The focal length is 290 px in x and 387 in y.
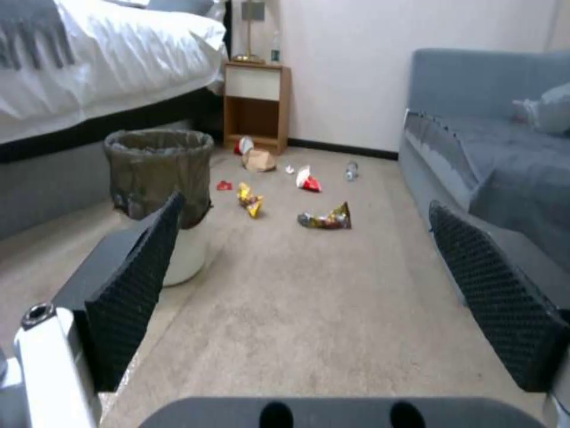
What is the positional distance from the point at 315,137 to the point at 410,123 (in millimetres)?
746

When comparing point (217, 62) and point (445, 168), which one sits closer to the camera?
point (445, 168)

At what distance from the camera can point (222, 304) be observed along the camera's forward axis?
2.185ft

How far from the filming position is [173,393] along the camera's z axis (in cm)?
46.9

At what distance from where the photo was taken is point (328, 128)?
203.3cm

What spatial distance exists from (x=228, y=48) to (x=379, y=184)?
1239 mm

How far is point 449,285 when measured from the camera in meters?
0.80

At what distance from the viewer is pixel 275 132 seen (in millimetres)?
2021

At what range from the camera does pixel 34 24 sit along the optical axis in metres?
0.75

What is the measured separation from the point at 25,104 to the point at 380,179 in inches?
58.27

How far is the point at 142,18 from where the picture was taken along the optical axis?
1.17m

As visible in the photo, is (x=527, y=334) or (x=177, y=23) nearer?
(x=527, y=334)

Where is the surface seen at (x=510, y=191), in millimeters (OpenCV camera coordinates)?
(466, -34, 592)

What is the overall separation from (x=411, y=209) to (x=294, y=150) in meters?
0.96

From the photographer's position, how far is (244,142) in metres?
1.79

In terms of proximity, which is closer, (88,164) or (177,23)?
(88,164)

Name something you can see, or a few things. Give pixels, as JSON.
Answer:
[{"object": "trash can", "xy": [160, 196]}]

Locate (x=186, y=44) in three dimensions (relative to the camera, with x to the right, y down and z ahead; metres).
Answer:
(-0.491, -0.625, 1.422)
